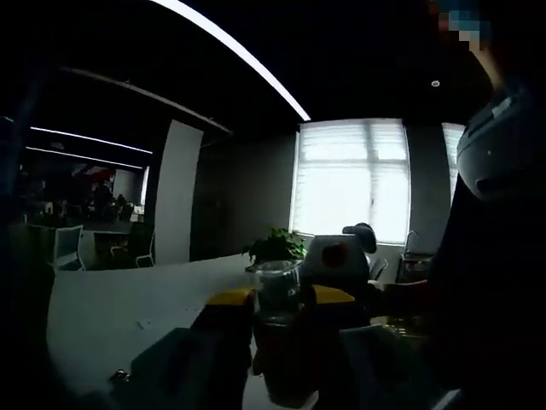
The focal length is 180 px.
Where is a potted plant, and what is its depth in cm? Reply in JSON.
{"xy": [275, 246], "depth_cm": 112.5}
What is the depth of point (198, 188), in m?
3.915
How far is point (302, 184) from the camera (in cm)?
279.4
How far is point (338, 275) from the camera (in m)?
0.181
